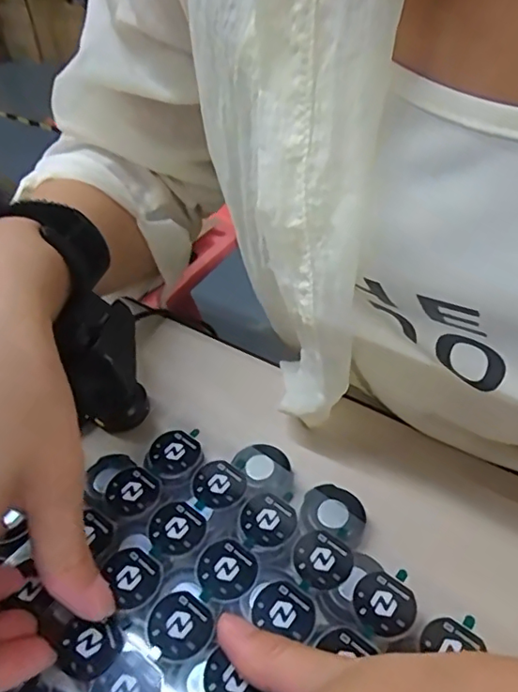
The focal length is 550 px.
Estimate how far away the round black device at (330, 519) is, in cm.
24.4
